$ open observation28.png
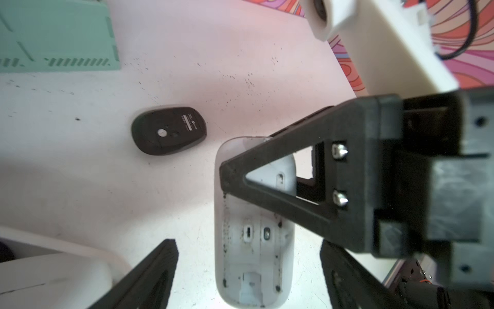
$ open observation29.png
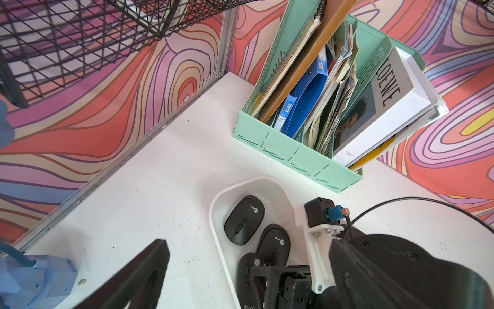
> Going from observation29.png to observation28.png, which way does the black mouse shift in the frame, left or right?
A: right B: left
B: left
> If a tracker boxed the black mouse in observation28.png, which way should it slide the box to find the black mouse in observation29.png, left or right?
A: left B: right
B: right
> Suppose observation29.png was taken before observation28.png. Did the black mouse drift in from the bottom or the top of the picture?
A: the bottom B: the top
A: the bottom
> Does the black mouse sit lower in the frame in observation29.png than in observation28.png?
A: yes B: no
A: yes
